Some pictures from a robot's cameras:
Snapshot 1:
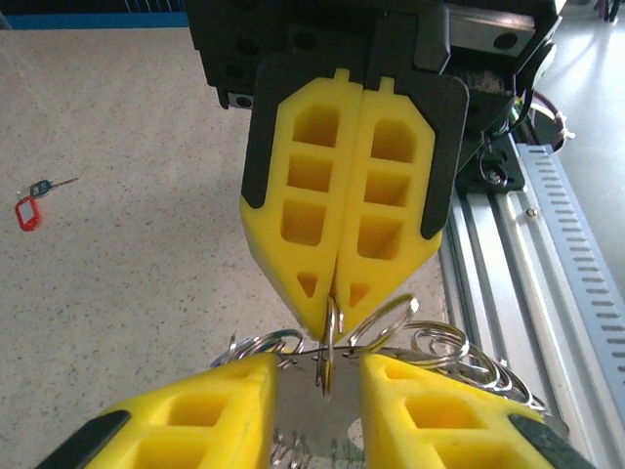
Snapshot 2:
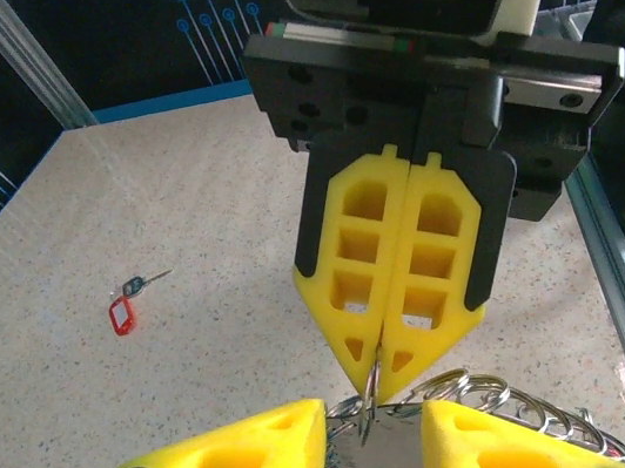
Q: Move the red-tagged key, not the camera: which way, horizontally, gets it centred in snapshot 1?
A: right
